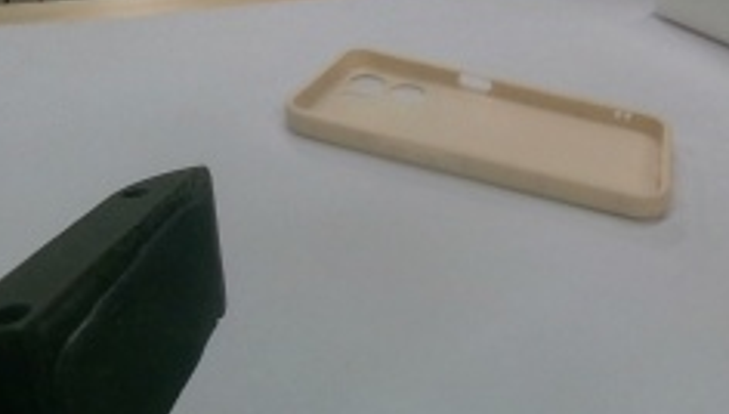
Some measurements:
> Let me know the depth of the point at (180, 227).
Its depth is about 8.4 centimetres.
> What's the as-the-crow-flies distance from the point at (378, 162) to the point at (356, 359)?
About 10.5 centimetres, straight-line.
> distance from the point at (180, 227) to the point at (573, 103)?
Best guess: 27.1 centimetres.
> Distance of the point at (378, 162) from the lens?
Somewhere near 28.2 centimetres.
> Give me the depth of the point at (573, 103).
About 31.8 centimetres from the camera.
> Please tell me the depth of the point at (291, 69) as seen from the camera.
Close to 34.9 centimetres.
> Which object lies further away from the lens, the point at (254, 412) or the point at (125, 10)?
The point at (125, 10) is further away.
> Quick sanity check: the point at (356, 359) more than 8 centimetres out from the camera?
Yes
